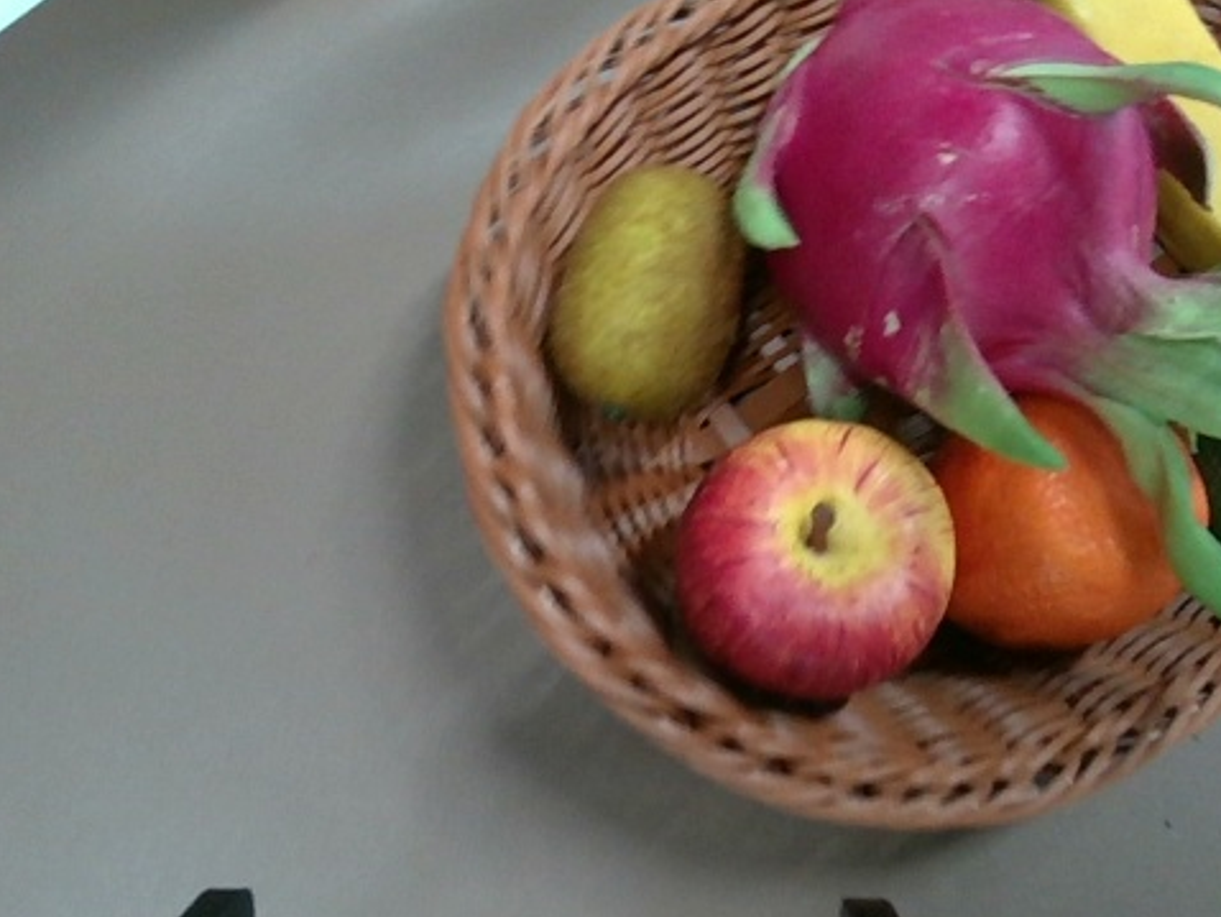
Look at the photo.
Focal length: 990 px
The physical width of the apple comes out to 3 in.
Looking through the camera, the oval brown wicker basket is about 10 in away.
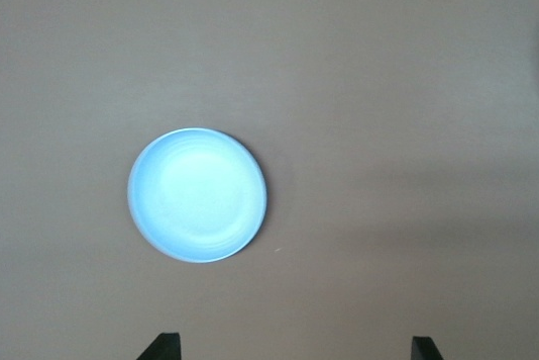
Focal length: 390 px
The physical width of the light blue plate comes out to 8 in.
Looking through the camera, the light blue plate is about 23 in away.
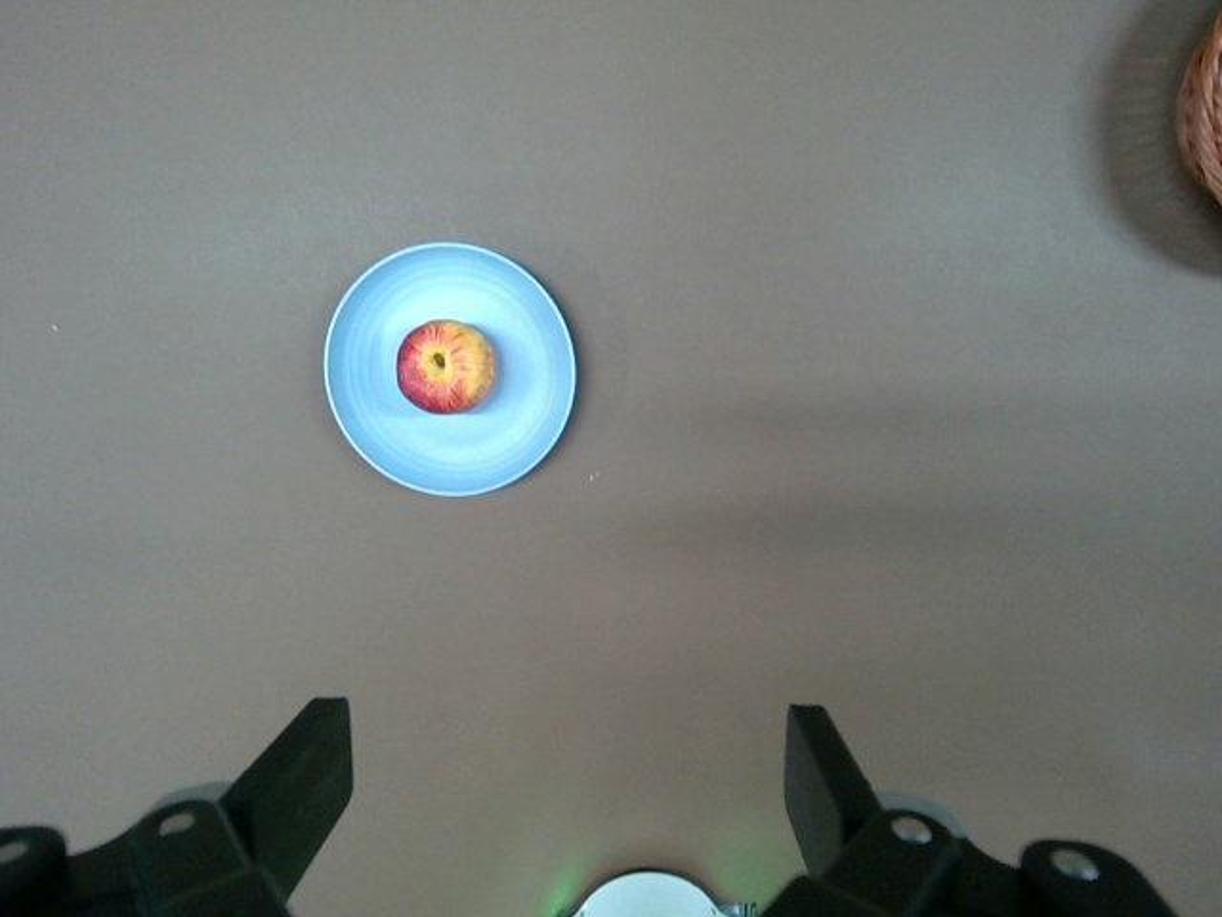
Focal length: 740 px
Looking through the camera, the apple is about 21 in away.
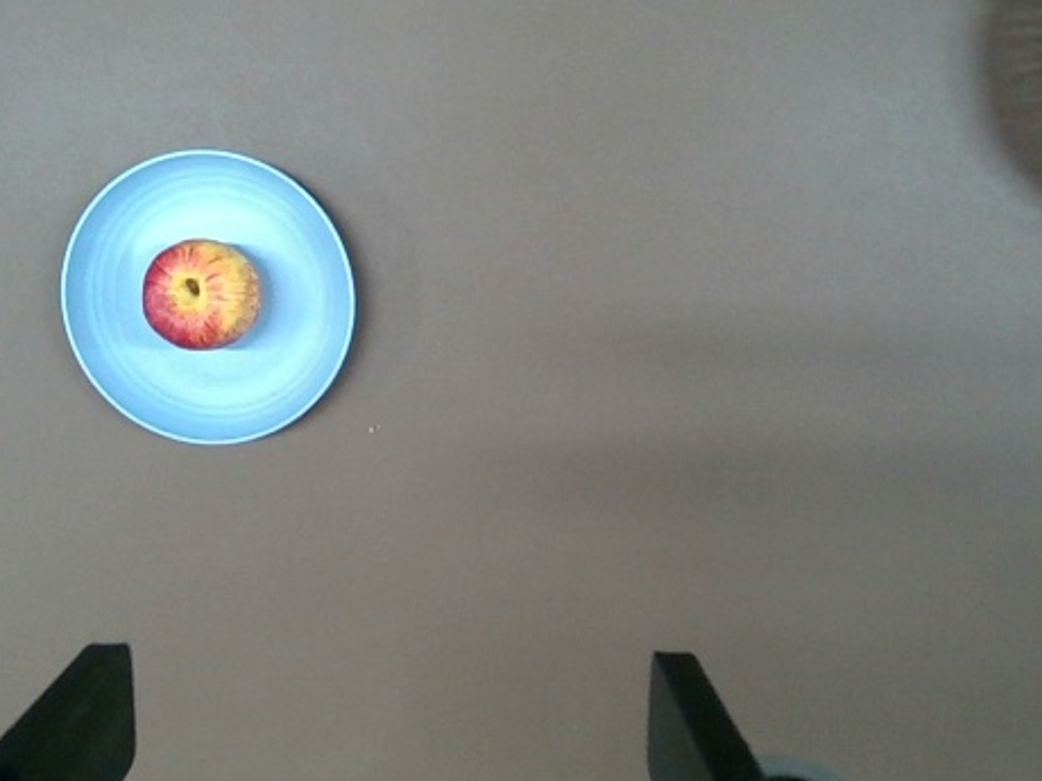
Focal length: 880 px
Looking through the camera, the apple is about 22 in away.
